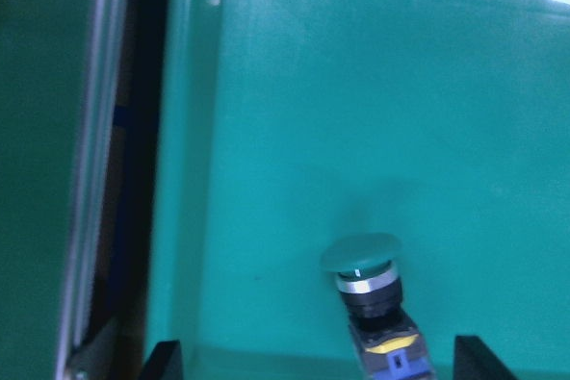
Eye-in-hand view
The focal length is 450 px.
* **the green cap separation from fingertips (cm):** 6
